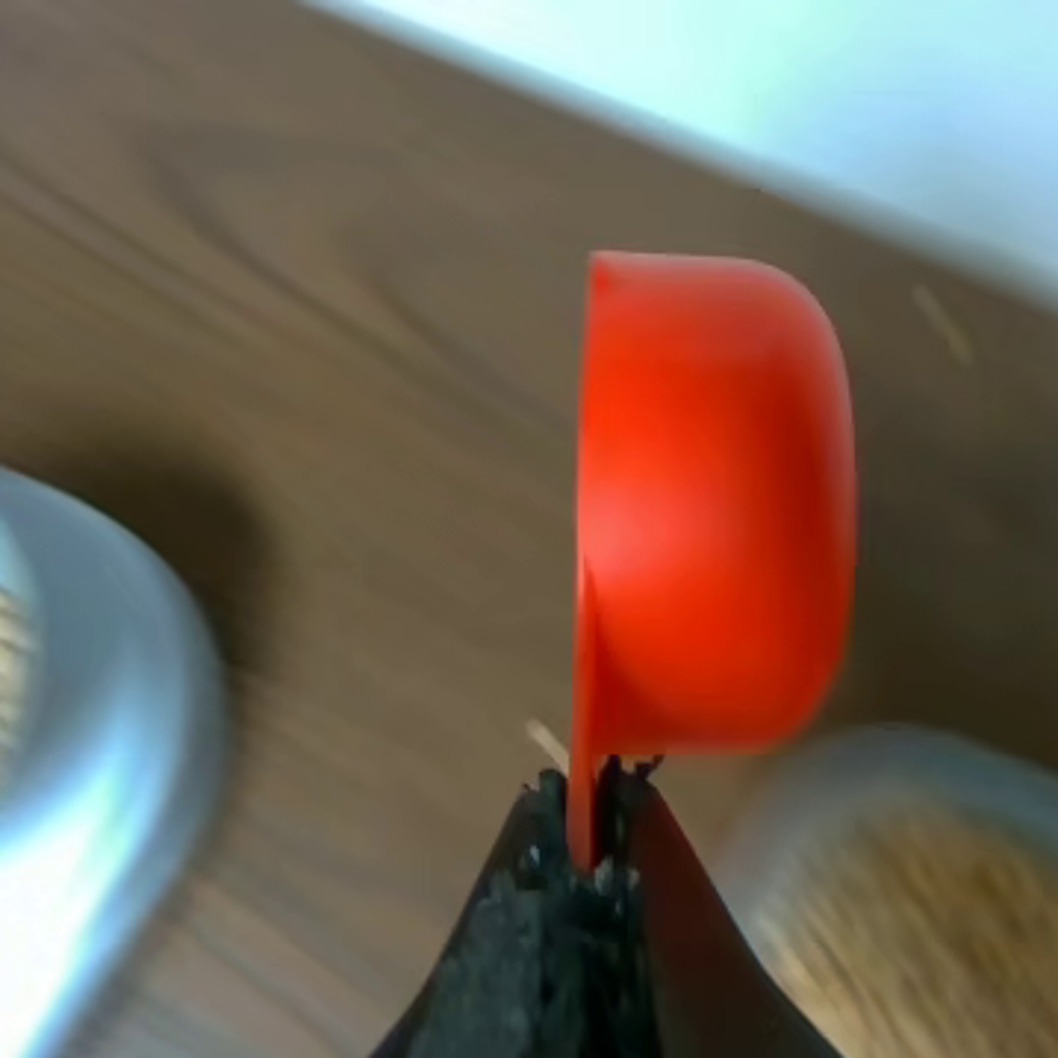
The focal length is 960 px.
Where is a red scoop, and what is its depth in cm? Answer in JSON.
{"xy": [711, 417], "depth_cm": 9.6}
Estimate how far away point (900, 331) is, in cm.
35.3
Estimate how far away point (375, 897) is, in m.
0.27
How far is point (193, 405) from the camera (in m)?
0.32
